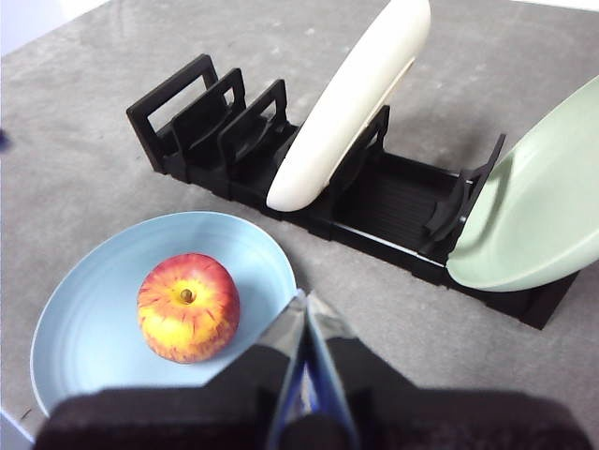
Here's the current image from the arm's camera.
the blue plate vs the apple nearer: The apple
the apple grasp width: 0.07 m
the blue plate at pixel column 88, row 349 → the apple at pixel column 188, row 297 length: 0.11 m
